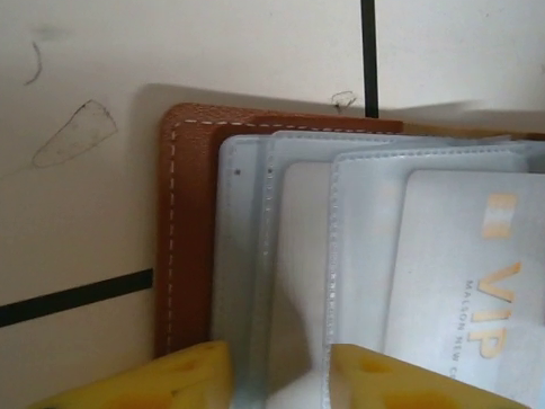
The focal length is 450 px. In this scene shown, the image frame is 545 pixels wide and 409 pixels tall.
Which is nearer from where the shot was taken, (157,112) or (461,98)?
(157,112)

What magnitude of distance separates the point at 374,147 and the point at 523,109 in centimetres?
6.7

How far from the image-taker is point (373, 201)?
94 mm

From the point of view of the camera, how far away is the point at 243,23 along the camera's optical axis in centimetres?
8.8

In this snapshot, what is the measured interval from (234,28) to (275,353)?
0.217 feet

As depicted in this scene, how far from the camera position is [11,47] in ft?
0.234

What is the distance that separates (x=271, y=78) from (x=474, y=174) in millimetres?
51

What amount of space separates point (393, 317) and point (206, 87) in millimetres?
66

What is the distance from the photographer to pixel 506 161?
0.344ft

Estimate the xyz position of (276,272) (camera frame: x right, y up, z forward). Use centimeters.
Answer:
(0.1, -1.3, 8.8)

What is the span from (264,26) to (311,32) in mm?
11

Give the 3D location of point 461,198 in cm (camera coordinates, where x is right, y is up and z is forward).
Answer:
(4.3, 0.1, 10.1)

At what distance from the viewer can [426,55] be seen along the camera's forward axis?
11.0 cm

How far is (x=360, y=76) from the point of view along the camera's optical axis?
10.3 cm

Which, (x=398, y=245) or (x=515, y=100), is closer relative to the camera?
(x=398, y=245)

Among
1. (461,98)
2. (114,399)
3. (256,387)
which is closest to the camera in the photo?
(114,399)

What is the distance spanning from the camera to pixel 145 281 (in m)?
0.089

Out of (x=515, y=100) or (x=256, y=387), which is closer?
(x=256, y=387)

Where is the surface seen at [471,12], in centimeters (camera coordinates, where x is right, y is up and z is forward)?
(5.2, 5.0, 11.5)

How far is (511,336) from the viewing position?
0.393ft

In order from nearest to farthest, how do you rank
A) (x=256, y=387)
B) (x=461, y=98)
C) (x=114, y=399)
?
(x=114, y=399)
(x=256, y=387)
(x=461, y=98)

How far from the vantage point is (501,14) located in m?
0.119
